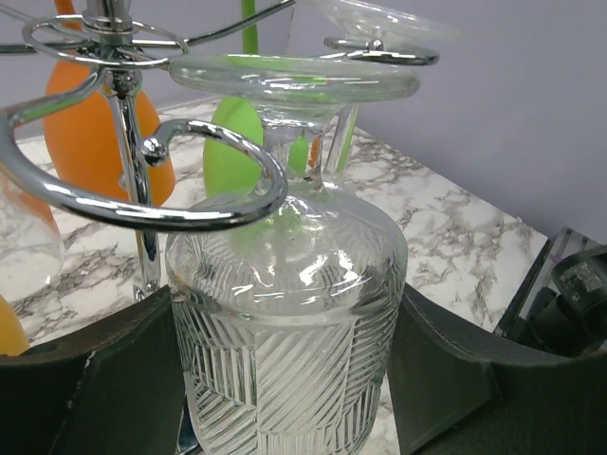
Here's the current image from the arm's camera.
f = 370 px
How much is the distance from the surface at (79, 371) to the surface at (166, 291), in m?
0.051 m.

Which of these is closer to the viewer: the surface at (372, 179) or the surface at (166, 291)?
The surface at (166, 291).

How far is the surface at (290, 384) from where the picture was taken, in m?
0.098 m.

